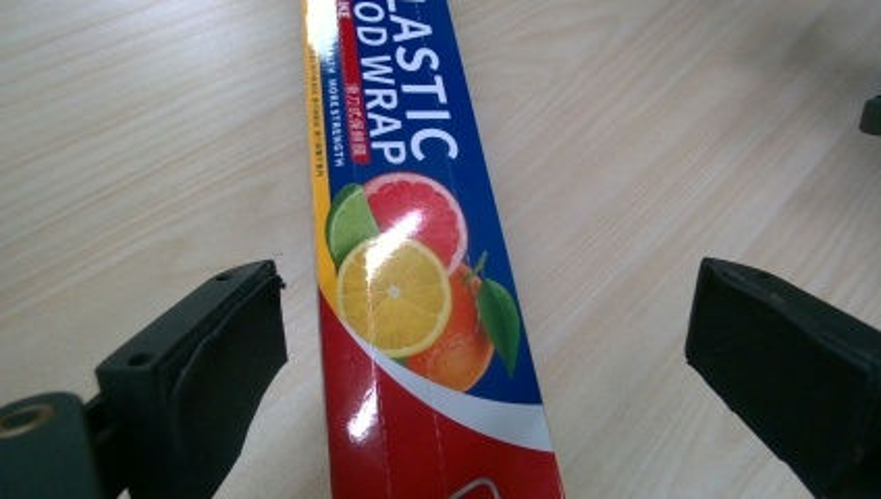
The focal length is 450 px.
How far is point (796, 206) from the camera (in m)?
0.213
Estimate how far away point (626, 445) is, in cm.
15.9
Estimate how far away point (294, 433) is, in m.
0.146
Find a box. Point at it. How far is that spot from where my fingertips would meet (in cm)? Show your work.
Where the fingertips would meet: pixel (479, 279), depth ≈ 11.4 cm
Box: pixel (439, 433), depth ≈ 10.3 cm
Forward = object depth - fingertip depth = 10.3 - 11.4 = -1.1 cm
Right of the fingertips ≈ -1.0 cm
Down from the fingertips ≈ 3.5 cm
Distance = √(forward² + right² + down²) = √((-1.1)² + (-1.0)² + 3.5²) = 3.8 cm
